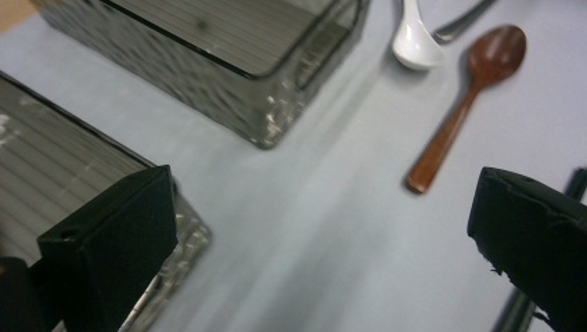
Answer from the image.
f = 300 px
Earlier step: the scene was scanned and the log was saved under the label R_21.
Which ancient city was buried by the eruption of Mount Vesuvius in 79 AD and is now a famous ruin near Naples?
Pompeii was buried by that eruption.
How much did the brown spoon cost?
I can't tell its price from a photo.
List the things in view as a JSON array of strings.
["transparent grey container", "transparent grey container", "brown wooden spoon", "white spoon", "shiny metal utensil", "dark thin item", "pale tabletop", "black gripper fingers"]
What's the distance to the wooden spoon at (464, 104) from the camera position?
~233 millimeters
Looking at this photo, what's the depth of pixel (184, 28)?
~276 millimeters
camera to the white spoon at (416, 42) distance pls
~260 millimeters
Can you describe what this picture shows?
A black two-fingered gripper is held over a pale surface with see-through grey containers, some utensils and a dark, thin item lying on it.
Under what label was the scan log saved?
R_21
